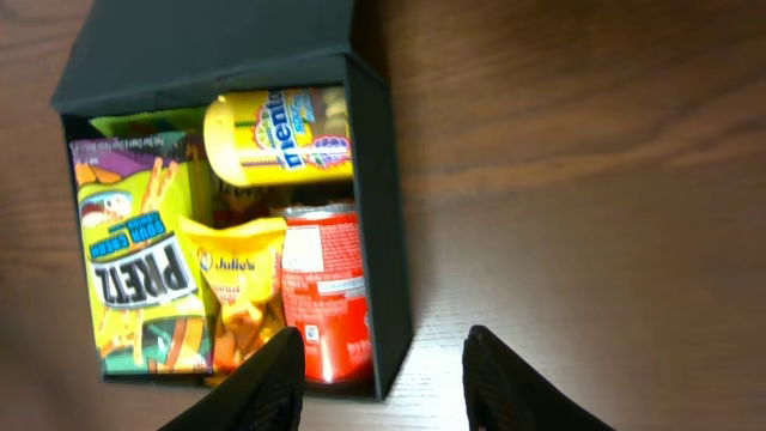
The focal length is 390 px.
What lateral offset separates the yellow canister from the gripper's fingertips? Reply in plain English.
Should be 58 millimetres left.
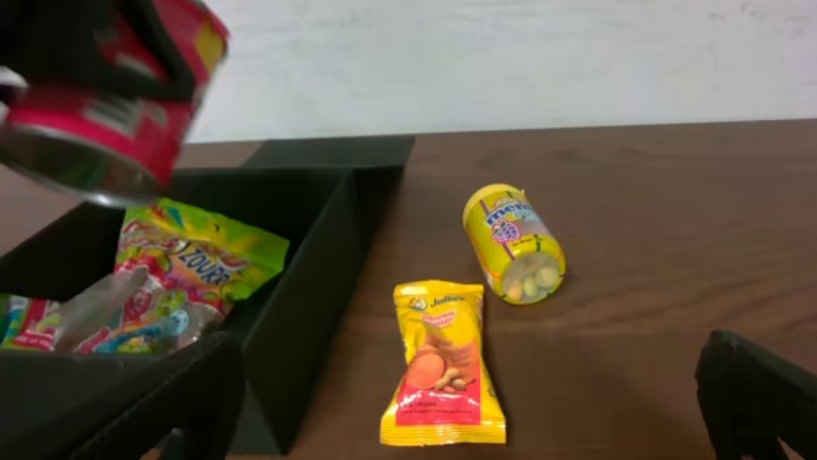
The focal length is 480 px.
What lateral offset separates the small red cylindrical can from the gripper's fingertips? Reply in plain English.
Should be 145 millimetres left.
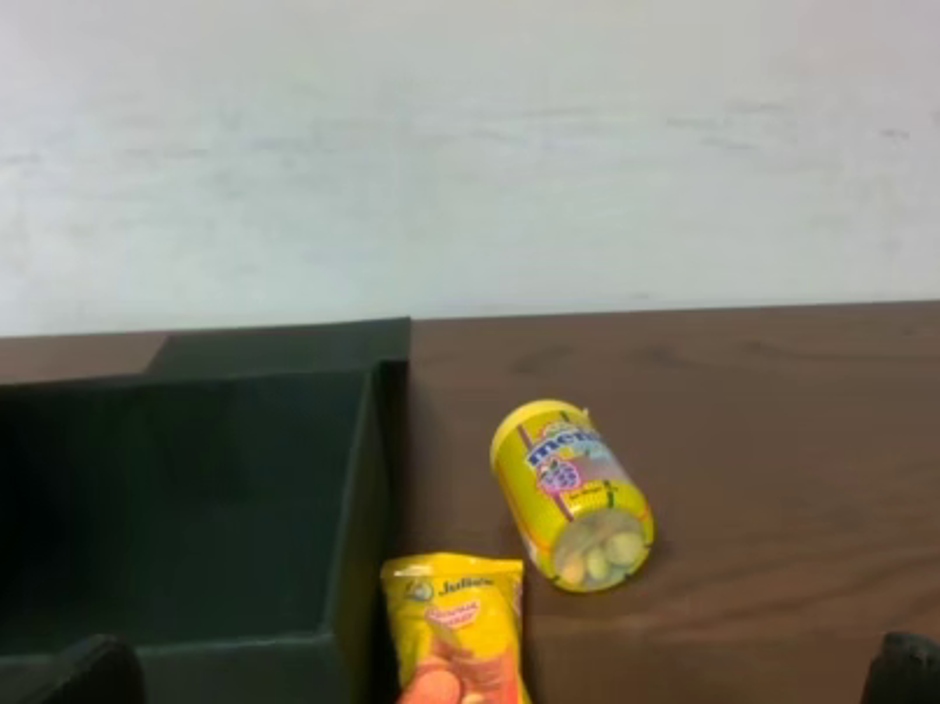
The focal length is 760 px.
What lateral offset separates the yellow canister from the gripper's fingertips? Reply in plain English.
Should be 37 millimetres right.
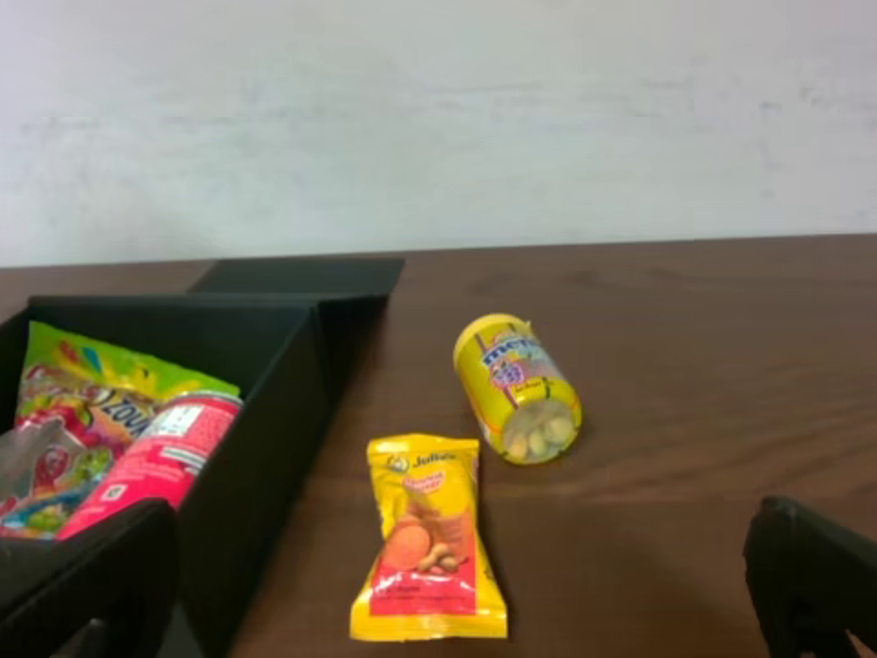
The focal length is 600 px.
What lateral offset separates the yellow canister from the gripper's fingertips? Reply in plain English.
Should be 34 millimetres right.
